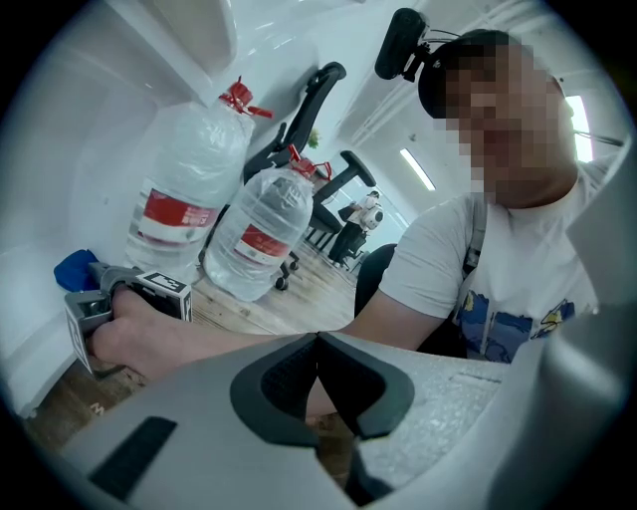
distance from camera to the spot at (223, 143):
218 millimeters
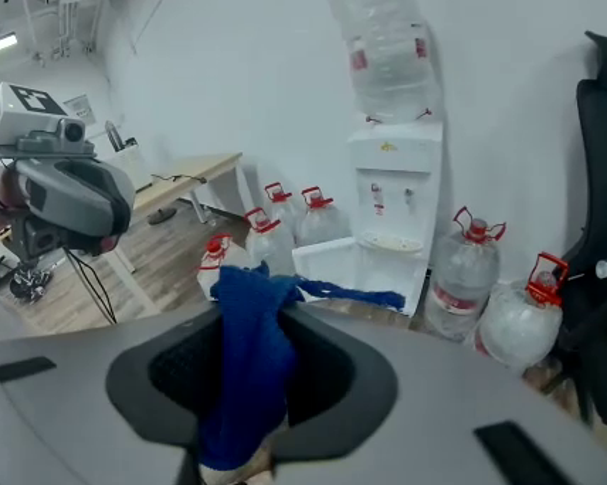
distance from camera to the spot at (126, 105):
2100 millimeters
